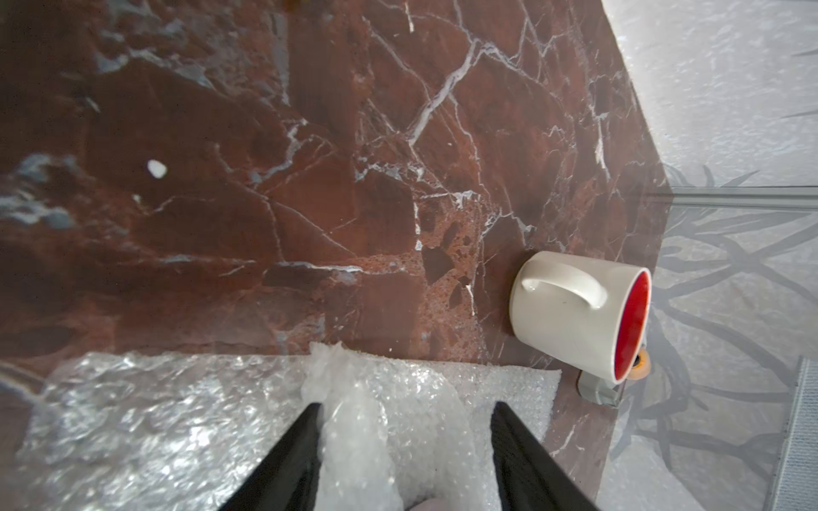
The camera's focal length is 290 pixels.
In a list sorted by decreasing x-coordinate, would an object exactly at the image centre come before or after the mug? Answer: after
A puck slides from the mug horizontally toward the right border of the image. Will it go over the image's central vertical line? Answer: no
